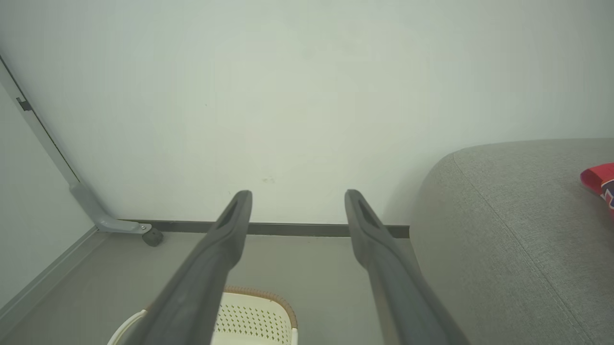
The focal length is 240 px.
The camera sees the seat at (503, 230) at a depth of 28 cm.
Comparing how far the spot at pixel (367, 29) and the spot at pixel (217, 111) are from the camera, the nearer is the spot at pixel (367, 29).
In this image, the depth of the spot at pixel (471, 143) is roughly 50 cm.
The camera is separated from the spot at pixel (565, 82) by 40 cm.
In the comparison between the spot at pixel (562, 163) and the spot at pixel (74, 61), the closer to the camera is the spot at pixel (562, 163).
